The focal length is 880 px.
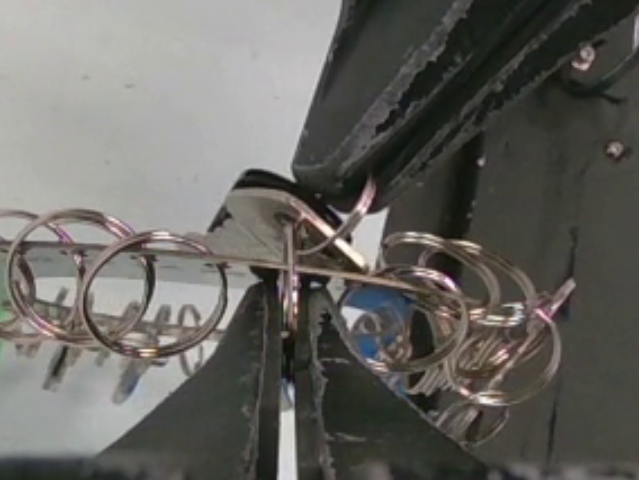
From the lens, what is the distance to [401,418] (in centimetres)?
9.2

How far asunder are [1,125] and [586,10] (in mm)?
308

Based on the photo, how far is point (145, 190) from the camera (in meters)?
0.390

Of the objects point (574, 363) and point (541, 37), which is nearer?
point (541, 37)

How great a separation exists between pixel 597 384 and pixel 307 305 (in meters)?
0.333

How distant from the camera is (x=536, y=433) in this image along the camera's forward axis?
1.360 feet

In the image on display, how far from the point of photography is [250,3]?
17.28 inches

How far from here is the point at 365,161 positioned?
0.455ft

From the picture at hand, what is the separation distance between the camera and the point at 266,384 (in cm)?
10.3

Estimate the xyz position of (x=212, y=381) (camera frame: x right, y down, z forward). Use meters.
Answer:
(-0.012, 0.016, 0.102)

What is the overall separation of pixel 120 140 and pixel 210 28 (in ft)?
0.253

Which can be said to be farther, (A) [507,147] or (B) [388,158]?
(A) [507,147]

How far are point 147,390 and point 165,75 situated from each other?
0.147m

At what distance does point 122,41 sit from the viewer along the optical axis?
16.09 inches

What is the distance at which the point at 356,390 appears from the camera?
0.100 metres

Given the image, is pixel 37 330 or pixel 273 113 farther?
pixel 273 113

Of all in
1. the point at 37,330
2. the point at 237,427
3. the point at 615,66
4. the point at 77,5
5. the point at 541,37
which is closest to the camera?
the point at 237,427

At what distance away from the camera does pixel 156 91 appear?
407 millimetres

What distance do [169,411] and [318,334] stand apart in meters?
0.031

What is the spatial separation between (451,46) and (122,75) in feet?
0.986

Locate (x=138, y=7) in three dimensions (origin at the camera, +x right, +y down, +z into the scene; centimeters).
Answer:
(-8.7, -11.2, 41.7)

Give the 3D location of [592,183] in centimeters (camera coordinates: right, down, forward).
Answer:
(14.6, -3.0, 47.2)

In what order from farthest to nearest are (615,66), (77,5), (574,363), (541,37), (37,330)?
(615,66) > (574,363) > (77,5) > (37,330) > (541,37)
